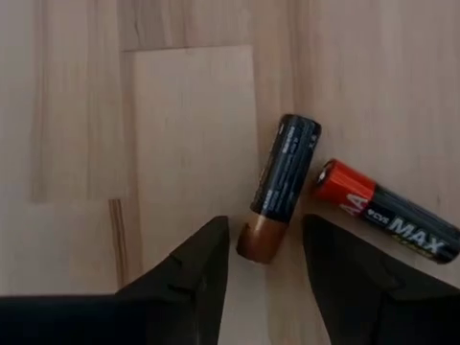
Compute the left/right, up/down and forward/back components of the move to the red-and-black AA battery at (415,226), in the hand frame. No need to be exact.
0.05 m right, 0.01 m up and 0.01 m back in the gripper frame.
